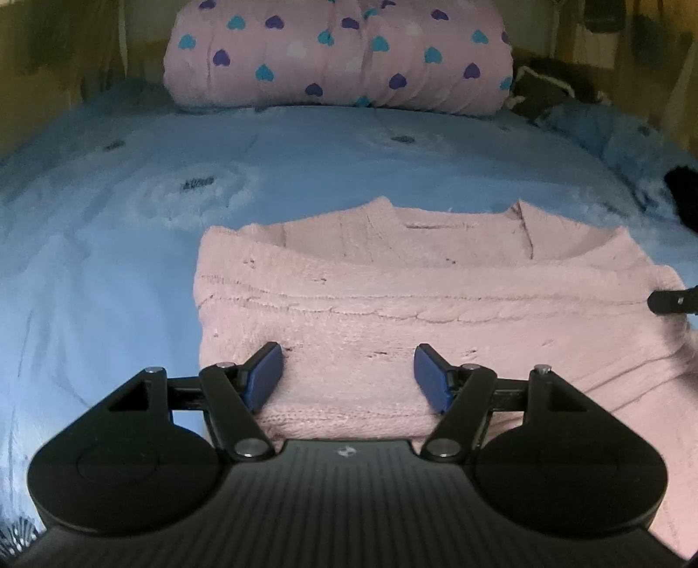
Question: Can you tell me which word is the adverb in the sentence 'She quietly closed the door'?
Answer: Quietly

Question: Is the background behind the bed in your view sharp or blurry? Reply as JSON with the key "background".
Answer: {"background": "blurry"}

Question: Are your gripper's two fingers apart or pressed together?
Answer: Apart

Question: In this picture, how far from the camera is the spot at column 172, row 167?
Answer: It's about 40.2 cm away.

Question: Which one is closer to the lens, the blue bedsheet at column 109, row 262 or the pink knitted sweater at column 393, row 297, in this image?
Answer: the pink knitted sweater

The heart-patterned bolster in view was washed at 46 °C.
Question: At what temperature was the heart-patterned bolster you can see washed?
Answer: It was washed at 46 °C.

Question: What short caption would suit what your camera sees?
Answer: Gripper facing clothing on a bed

